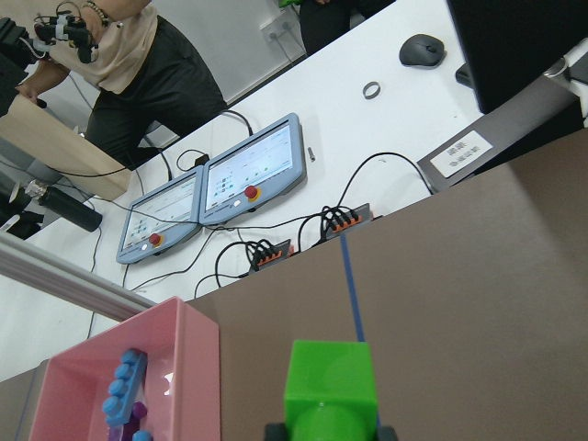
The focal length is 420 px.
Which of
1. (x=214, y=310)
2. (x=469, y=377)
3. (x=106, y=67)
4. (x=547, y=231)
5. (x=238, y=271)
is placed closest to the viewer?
(x=469, y=377)

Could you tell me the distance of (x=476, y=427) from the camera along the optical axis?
0.43 m

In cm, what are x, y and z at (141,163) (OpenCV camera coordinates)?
(-57.4, -21.0, 159.1)

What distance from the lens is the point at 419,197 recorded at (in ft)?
2.45

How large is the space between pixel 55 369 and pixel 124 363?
0.459 ft

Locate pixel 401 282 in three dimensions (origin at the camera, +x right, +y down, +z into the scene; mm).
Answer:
(140, 84, 563)

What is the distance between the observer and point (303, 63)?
1.19 m

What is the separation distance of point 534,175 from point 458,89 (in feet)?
1.14

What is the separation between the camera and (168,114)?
61.79 inches

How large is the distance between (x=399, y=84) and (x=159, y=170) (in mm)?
785

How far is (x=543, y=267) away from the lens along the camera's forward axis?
0.47m

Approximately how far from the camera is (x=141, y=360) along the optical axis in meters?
0.74

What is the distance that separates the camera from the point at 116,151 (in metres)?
1.54

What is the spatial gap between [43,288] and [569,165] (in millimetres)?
761

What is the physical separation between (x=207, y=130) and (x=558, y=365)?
3.654 feet

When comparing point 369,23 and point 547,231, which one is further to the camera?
point 369,23

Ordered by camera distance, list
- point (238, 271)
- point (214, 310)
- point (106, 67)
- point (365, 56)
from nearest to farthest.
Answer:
1. point (214, 310)
2. point (238, 271)
3. point (365, 56)
4. point (106, 67)

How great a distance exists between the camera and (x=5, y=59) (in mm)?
1000

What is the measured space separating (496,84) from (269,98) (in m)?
0.75

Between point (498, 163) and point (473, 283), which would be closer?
point (473, 283)

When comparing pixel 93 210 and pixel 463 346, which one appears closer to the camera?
pixel 463 346

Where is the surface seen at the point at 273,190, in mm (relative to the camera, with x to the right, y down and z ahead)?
(-48, -62, 929)

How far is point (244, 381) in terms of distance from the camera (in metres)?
0.62
